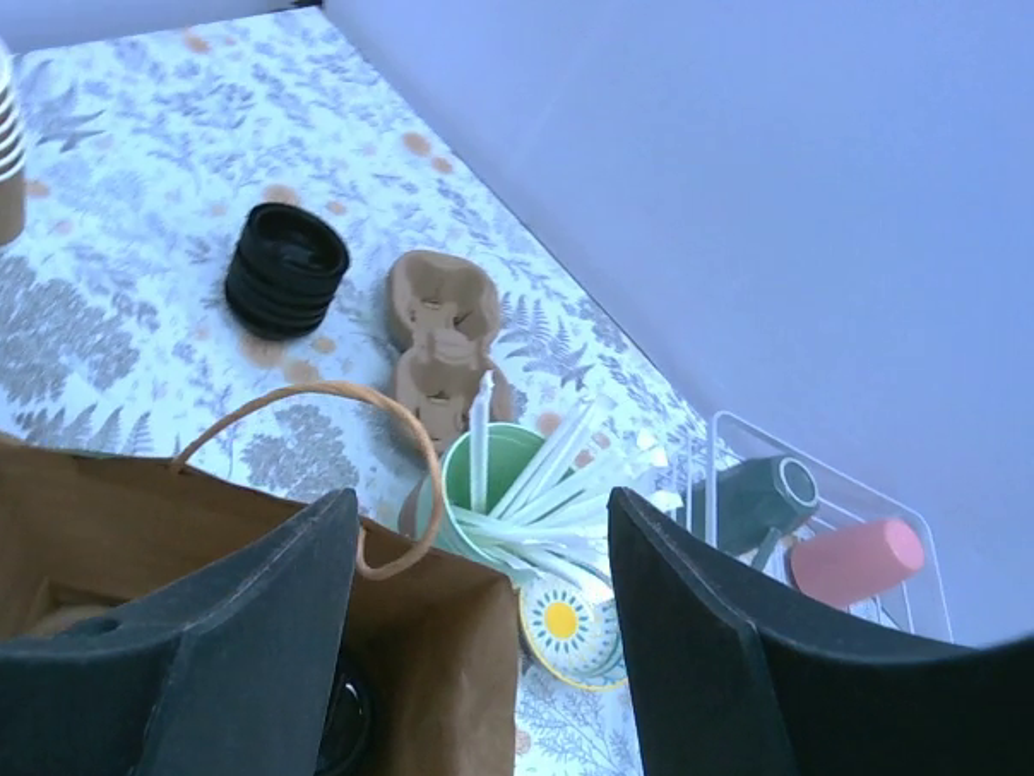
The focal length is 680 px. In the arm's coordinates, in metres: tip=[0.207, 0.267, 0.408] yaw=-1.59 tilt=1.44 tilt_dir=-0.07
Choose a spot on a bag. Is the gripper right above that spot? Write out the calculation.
Bag: at (53, 538)
Where the gripper would land: (267, 726)
Gap right in the picture: about -0.136 m
Gap up in the picture: about 0.068 m
Picture right, in the arm's axes = (cos(yaw), sin(yaw)) = (cos(-1.59), sin(-1.59)) = (-0.019, -1.000)
Picture up, in the arm's axes = (-sin(yaw), cos(yaw)) = (1.000, -0.019)
Move = gap right * picture right + gap up * picture up = -0.136 * (-0.019, -1.000) + 0.068 * (1.000, -0.019) = (0.071, 0.135) m
New position = tip + move = (0.207, 0.267) + (0.071, 0.135) = (0.278, 0.402) m
Distance to move = sqrt(0.071^2 + 0.135^2) = 0.153 m
Lined up (within 0.02 m)? 0.153 >= 0.02, so no
